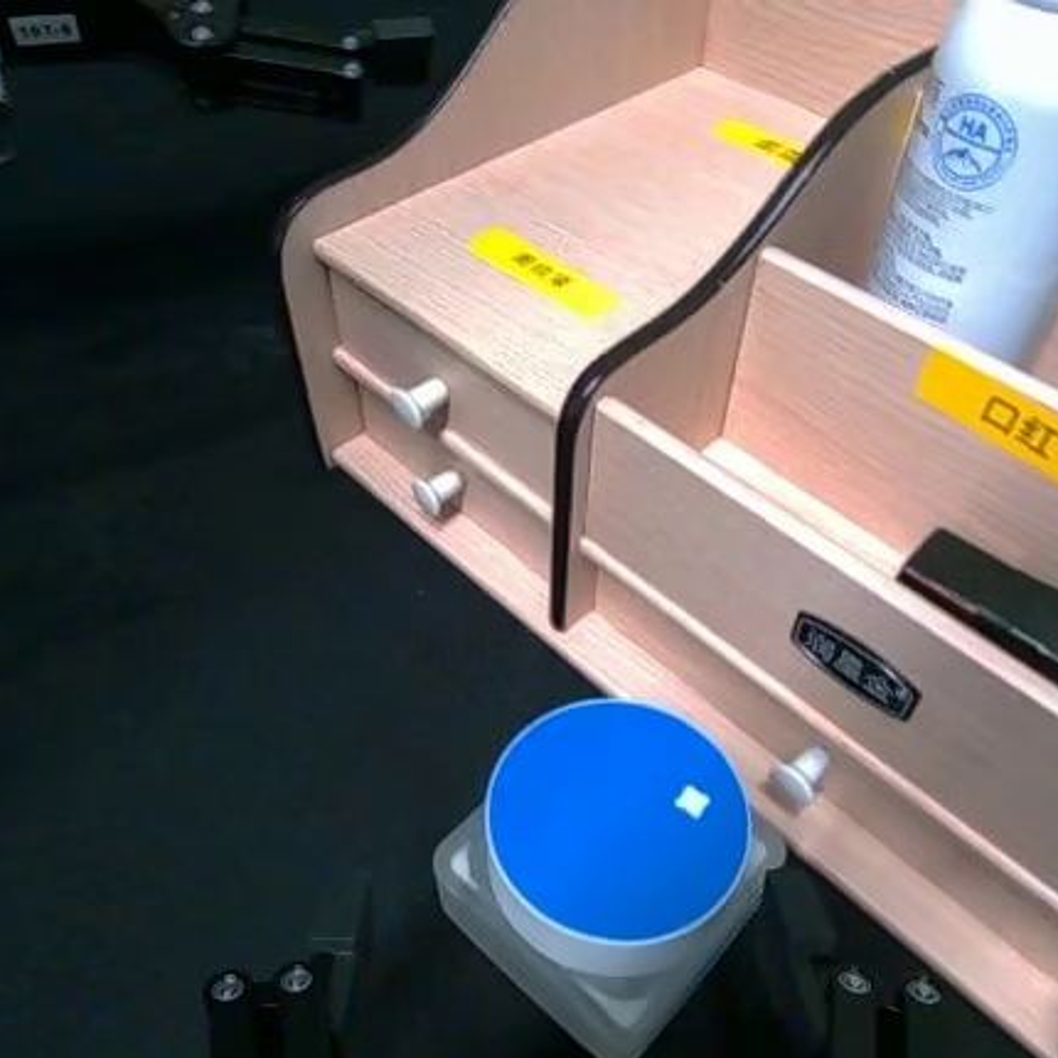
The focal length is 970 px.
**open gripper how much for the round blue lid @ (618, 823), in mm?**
About 53 mm.

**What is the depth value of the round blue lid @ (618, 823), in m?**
Close to 0.195 m.

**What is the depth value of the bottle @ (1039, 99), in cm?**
18.2 cm from the camera.

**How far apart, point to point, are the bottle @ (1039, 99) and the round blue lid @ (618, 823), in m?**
About 0.161 m.

